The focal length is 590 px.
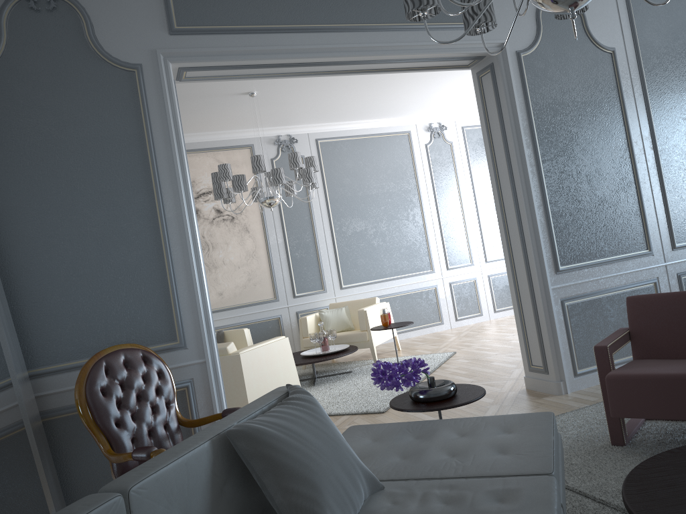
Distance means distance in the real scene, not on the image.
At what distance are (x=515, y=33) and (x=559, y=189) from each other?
3.40 ft

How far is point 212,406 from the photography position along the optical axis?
2.96 metres

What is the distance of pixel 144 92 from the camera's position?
2974mm

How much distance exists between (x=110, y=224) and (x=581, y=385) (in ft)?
9.59

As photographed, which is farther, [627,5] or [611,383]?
[627,5]

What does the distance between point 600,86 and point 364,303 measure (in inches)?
134

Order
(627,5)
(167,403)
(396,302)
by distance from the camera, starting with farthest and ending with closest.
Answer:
(396,302) > (627,5) > (167,403)

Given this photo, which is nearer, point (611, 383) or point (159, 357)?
point (611, 383)

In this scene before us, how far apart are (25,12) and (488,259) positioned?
20.4 ft

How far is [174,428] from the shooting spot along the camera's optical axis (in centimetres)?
268

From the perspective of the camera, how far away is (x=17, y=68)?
2.79m

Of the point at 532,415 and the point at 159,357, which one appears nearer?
the point at 532,415

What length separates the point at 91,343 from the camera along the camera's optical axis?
2.80 metres

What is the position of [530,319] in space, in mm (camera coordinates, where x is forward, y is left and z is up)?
(3841, -1211, -472)

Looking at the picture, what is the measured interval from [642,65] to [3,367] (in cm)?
424

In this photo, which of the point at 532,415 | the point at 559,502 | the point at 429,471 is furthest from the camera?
the point at 532,415

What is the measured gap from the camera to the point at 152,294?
9.54 ft

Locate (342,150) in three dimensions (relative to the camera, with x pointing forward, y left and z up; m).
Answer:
(7.27, 0.00, 1.18)

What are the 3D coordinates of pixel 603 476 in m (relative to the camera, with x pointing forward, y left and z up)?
(2.36, -1.04, -0.91)

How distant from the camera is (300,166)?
5.16 metres

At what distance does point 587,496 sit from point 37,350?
241 centimetres

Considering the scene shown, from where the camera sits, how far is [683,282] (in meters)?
4.10

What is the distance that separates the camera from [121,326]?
2.85 m
